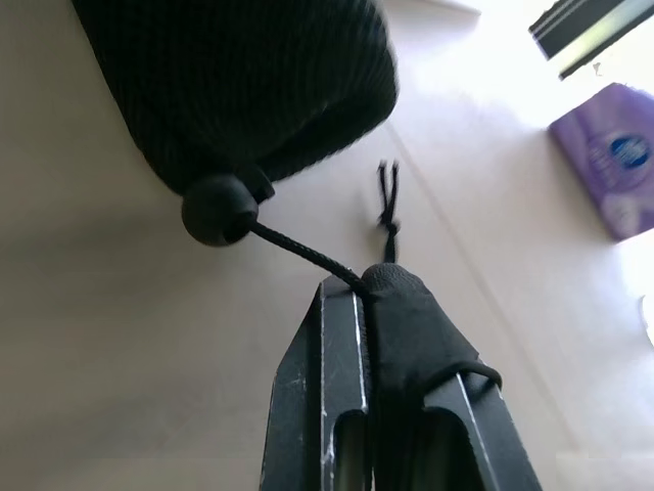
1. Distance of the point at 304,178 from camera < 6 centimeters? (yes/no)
no
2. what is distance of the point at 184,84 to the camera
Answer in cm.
The depth is 10.4 centimeters.
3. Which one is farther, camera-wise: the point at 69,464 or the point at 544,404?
the point at 544,404
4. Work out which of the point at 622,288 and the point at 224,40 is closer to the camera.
The point at 224,40 is the nearer one.
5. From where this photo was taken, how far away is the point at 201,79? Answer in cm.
Approximately 10.4 centimeters.
